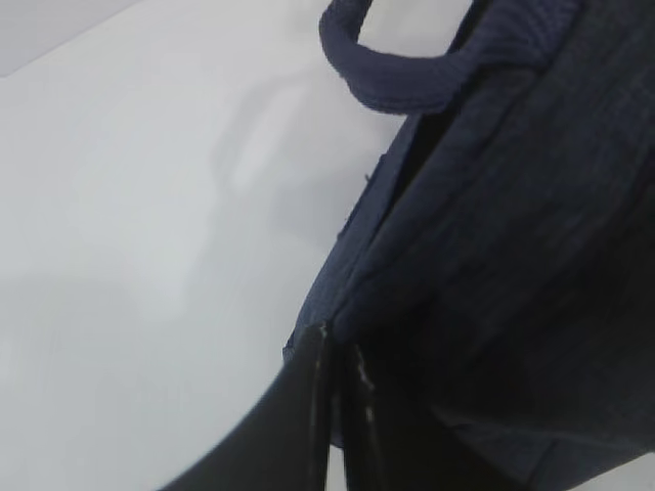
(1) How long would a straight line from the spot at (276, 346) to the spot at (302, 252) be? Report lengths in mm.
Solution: 49 millimetres
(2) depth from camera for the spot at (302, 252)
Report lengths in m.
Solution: 0.256 metres
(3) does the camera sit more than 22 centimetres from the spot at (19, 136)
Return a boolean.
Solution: true
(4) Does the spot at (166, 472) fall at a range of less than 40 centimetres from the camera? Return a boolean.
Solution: true
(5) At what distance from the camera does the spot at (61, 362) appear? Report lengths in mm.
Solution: 253 millimetres
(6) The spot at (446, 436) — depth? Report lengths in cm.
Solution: 7.9 centimetres
